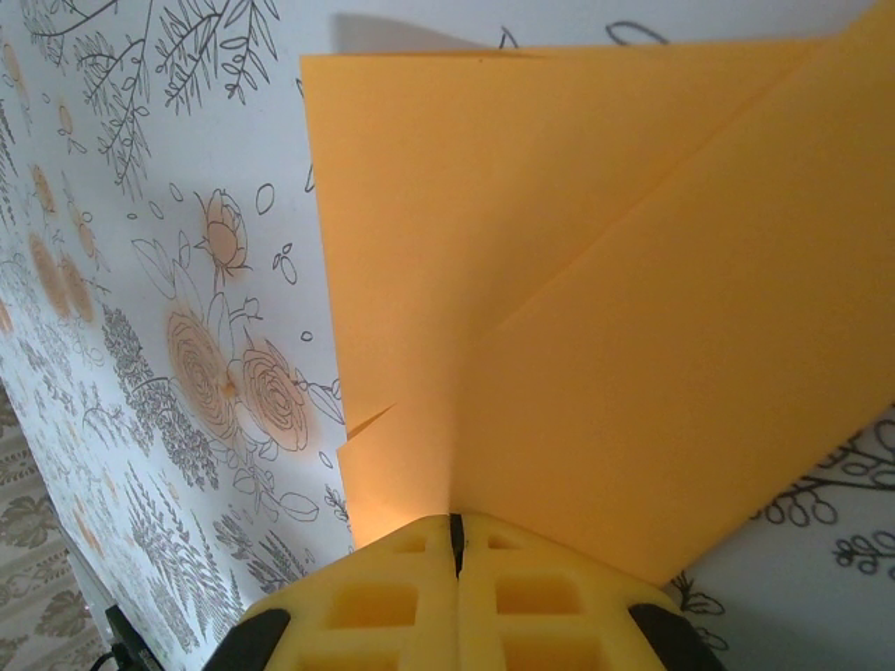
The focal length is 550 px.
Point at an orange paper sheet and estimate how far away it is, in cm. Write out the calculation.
Position in the image: (613, 278)
Opposite edges: (600, 49), (649, 578)
Span in pixels = √((649 - 600)² + (578 - 49)²) = 531 px
True span ≈ 6.2 cm
Distance from the camera = focal length × true span / span in pixels = 550 × 6.2 / 531 = 6.4 cm
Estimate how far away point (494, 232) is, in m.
0.068
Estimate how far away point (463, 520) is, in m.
0.087
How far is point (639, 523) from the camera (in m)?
0.067
